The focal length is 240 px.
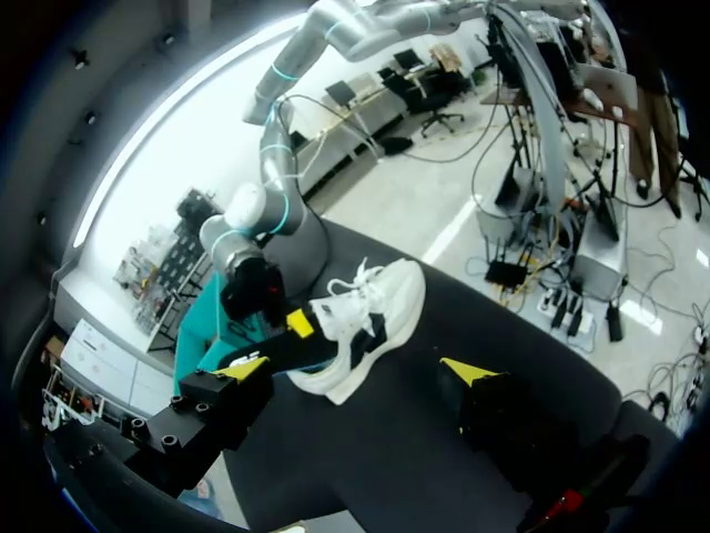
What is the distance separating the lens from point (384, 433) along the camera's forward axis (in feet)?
0.952

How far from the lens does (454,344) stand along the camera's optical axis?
1.051ft

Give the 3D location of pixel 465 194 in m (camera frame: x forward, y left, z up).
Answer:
(1.593, -0.842, 0.596)

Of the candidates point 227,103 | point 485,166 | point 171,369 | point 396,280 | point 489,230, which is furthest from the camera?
point 171,369

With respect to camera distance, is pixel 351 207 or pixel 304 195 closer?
pixel 351 207

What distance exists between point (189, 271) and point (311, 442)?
289.2 cm

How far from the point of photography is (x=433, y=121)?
2.454m

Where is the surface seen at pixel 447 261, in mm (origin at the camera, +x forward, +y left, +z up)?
(1349, -558, 67)

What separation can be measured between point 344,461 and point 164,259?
9.982 feet

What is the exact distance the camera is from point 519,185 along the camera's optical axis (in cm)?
89.3

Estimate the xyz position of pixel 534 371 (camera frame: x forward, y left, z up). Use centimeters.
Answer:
(22.4, -23.7, -13.2)

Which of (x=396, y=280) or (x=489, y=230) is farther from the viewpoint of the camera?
(x=489, y=230)

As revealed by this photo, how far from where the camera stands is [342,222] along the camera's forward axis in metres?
2.382

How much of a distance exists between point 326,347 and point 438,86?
358.4 cm

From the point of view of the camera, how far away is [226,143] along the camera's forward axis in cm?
232.1

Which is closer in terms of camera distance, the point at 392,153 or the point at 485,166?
the point at 485,166

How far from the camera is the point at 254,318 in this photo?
65.8cm

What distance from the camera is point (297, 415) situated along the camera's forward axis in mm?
390

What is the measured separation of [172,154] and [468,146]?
3.466 meters

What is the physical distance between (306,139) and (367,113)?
1.360 meters

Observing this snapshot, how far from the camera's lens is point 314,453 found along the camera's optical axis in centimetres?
31.9

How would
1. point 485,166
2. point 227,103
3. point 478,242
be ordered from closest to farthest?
point 478,242 < point 485,166 < point 227,103

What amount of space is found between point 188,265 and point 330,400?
2.866m
